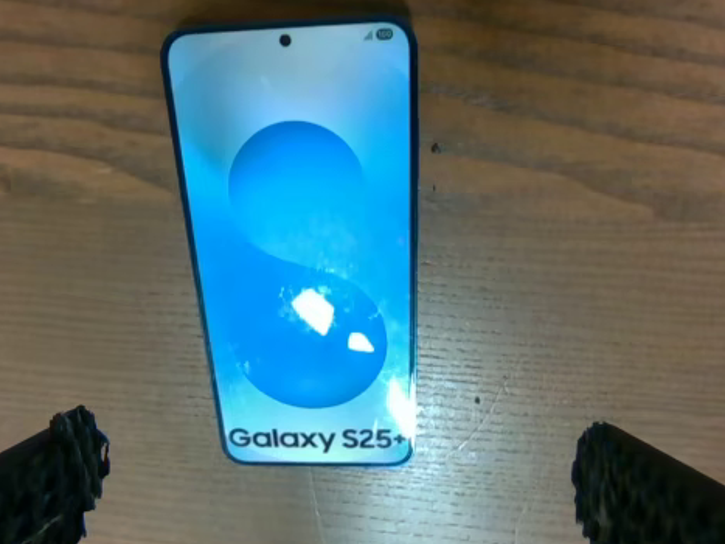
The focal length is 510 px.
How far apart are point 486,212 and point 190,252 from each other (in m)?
0.100

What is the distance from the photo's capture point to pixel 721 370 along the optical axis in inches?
7.56

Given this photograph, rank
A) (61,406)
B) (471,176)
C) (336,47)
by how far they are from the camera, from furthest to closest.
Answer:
(61,406) → (471,176) → (336,47)

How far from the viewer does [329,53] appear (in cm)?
14.4

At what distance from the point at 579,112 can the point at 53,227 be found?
7.10 inches

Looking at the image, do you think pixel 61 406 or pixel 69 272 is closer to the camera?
pixel 69 272

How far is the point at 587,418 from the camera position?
0.199m

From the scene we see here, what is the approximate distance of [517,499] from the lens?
214 millimetres

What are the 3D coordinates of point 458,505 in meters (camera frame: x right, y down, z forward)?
(0.041, 0.099, 0.215)

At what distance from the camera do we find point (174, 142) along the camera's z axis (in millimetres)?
154

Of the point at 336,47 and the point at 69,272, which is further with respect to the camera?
the point at 69,272

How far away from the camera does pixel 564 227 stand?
0.567 feet

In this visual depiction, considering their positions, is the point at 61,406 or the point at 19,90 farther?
the point at 61,406

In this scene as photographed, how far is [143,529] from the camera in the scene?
0.726 ft

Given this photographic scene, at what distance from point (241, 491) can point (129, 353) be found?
3.04 inches

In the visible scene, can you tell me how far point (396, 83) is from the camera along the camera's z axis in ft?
0.483

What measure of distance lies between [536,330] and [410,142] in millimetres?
84

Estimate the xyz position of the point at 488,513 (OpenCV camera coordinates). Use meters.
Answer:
(0.053, 0.103, 0.216)

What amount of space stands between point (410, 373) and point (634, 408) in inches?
3.54

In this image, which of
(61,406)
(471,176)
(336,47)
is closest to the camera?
(336,47)

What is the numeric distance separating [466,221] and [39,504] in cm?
13.9

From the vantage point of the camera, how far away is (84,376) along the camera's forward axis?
19.3cm

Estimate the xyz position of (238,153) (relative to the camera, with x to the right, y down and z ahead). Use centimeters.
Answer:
(-3.9, -3.7, 15.4)
